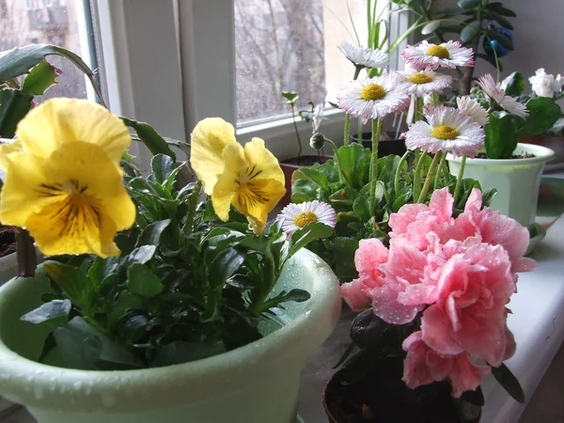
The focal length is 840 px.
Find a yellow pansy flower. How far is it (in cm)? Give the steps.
Location: (236, 173)
Opposite edges: (197, 125), (269, 211)
Span in pixels = sqrt((269 - 197)^2 + (211 - 125)^2) = 112 px
True span ≈ 6.0 cm
Distance from the camera = focal length * true span / span in pixels = 840 * 6.0 / 112 = 45.0 cm
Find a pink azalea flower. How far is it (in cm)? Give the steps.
Location: (472, 305)
Opposite edges: (461, 352), (485, 243)
Span in pixels = sqrt((485 - 461)^2 + (352 - 243)^2) = 112 px
True span ≈ 6.2 cm
Distance from the camera = focal length * true span / span in pixels = 840 * 6.2 / 112 = 46.5 cm
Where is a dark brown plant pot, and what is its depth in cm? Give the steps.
Location: (383, 144)
Opposite edges: (351, 137), (406, 148)
Span in pixels = sqrt((406 - 351)^2 + (148 - 137)^2) = 56 px
True span ≈ 6.3 cm
Distance from the camera = focal length * true span / span in pixels = 840 * 6.3 / 56 = 94.5 cm
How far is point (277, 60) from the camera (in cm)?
97.5
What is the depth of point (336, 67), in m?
1.10
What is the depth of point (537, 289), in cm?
72.4
